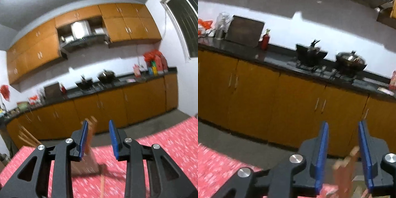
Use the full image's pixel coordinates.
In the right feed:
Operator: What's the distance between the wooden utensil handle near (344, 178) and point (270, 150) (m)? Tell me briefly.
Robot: Around 1.4 m.
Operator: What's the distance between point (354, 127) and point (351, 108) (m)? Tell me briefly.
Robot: Around 0.2 m.
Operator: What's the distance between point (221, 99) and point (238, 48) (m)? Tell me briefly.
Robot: Around 0.5 m.
